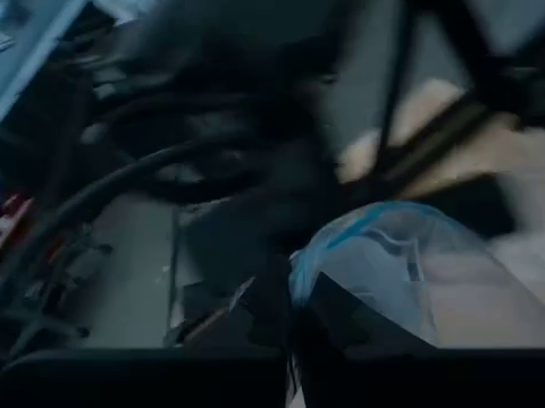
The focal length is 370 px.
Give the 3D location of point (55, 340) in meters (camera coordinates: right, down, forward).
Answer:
(-2.049, 1.289, 3.346)

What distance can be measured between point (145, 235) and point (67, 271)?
1.077 meters

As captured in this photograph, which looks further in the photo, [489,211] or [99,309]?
[99,309]

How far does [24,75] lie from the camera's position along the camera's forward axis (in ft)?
11.990

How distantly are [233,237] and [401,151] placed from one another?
50.1cm

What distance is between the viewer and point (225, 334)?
0.061 metres

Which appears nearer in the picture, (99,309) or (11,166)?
(99,309)

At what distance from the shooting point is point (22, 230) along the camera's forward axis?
3.576 metres

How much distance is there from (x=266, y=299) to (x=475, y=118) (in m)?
0.564

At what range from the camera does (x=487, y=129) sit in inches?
20.69

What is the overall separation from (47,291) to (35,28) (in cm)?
265.1

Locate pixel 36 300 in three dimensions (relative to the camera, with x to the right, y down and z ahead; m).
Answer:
(-2.294, 0.945, 3.455)

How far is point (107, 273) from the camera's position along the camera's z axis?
3658 mm

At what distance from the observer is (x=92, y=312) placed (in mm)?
3319

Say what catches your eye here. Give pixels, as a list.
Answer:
- clear bag [392, 272]

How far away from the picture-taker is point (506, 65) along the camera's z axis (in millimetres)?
503

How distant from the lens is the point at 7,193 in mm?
3773

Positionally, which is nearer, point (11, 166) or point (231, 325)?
point (231, 325)
